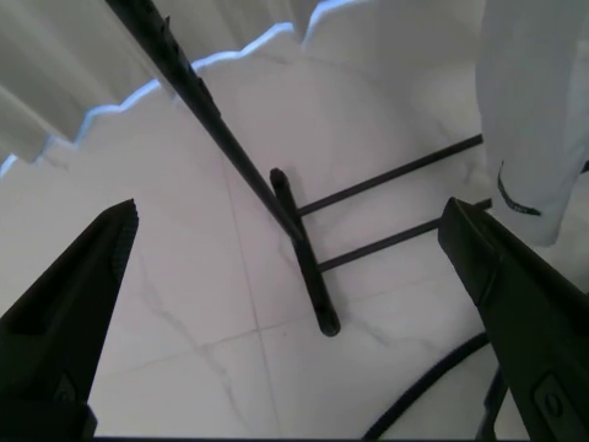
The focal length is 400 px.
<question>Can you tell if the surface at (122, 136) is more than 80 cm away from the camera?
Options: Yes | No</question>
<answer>Yes</answer>
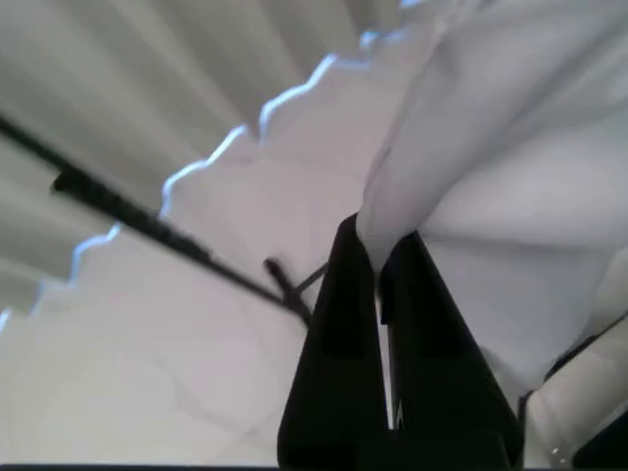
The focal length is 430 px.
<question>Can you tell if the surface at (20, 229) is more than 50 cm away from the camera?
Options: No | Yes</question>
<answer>Yes</answer>
